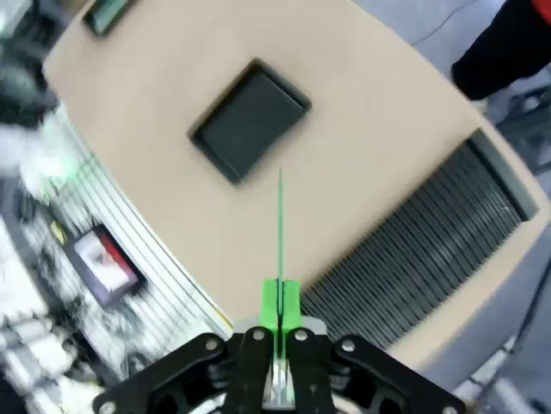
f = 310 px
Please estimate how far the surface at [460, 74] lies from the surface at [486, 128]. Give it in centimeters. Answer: The distance is about 90.2 centimeters.
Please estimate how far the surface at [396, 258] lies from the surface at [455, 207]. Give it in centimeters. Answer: The distance is about 13.2 centimeters.
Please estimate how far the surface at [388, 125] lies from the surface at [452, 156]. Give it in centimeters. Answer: The distance is about 12.1 centimeters.
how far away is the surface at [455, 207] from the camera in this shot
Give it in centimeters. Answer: Estimated at 44.6 centimeters.
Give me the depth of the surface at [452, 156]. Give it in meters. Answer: 0.443 meters.
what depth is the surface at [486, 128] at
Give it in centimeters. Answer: That's 44.5 centimeters.
